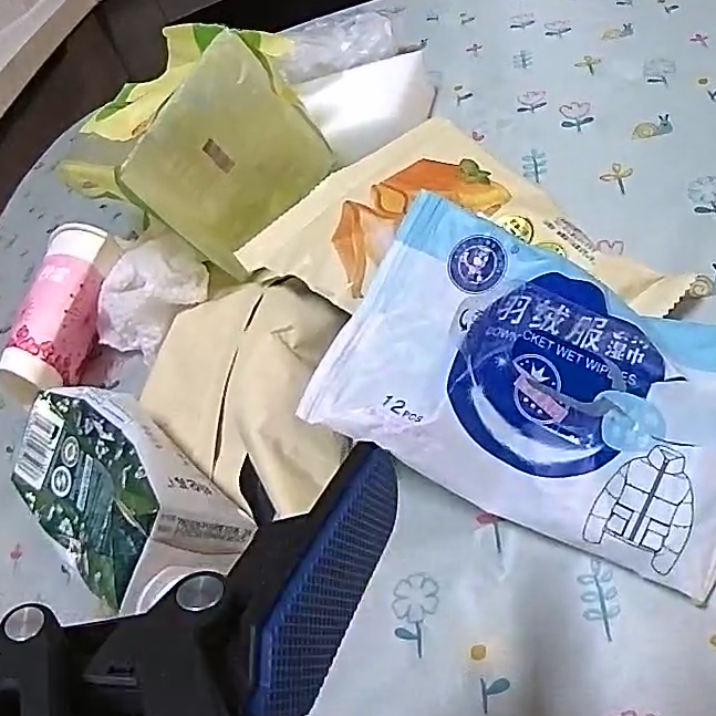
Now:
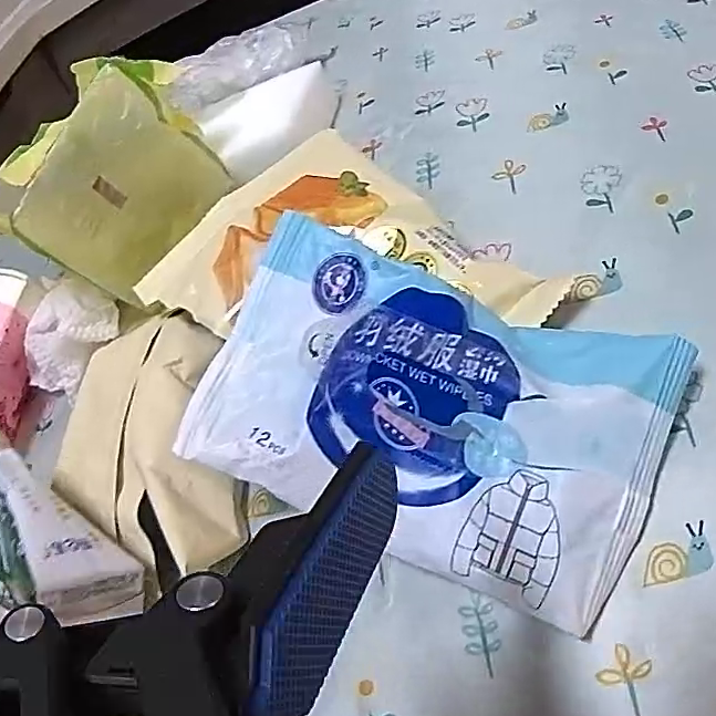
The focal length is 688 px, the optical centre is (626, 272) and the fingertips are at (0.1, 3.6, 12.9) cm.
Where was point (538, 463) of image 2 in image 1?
[675, 440]
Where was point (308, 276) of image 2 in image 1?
[444, 254]
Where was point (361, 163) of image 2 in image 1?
[478, 152]
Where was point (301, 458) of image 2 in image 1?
[439, 427]
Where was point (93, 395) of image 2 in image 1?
[179, 357]
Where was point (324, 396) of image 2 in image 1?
[466, 368]
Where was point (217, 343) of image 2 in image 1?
[337, 313]
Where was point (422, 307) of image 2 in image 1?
[565, 290]
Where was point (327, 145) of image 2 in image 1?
[440, 132]
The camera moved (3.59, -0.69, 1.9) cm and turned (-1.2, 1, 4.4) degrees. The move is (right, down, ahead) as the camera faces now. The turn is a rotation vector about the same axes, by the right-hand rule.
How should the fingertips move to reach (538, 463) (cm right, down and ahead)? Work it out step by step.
Match in image 1: (675, 440)
Lens distortion: small
Without the rotation = (675, 440) rotated by (1.2, -1, -4.4) degrees = (675, 421)
Disparity in x = 675 − 538 = 137 px
Pixels from centre = 675 − 626 = 49 px
Depth = (focal length × move right − pixels from centre × move ahead) ÷ disparity = (688 × 3.59 − 49 × 1.9) ÷ 137 = (2469.92 − 93.1) ÷ 137 = 2376.82 ÷ 137 = 17.3 cm
Right of the camera ≈ -2.3 cm
Down from the camera ≈ 5.0 cm
Offset = (right, down, depth) − fingertips = (-2.3, 5.0, 17.3) − (0.1, 3.6, 12.9) = (-2.4, 1.4, 4.4) cm
Would the fingertips close on that exact spot? no
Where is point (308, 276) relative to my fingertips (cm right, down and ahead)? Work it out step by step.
Match in image 1: (444, 254)
Lens distortion: too large to triangulate
Depth ≈ 19.9 cm
Right of the camera ≈ -9.9 cm
Down from the camera ≈ 0.1 cm
Offset = (right, down, depth) − fingertips = (-9.9, 0.1, 19.9) − (0.1, 3.6, 12.9) = (-10.0, -3.5, 7.0) cm
Would the fingertips close on that exact spot? no
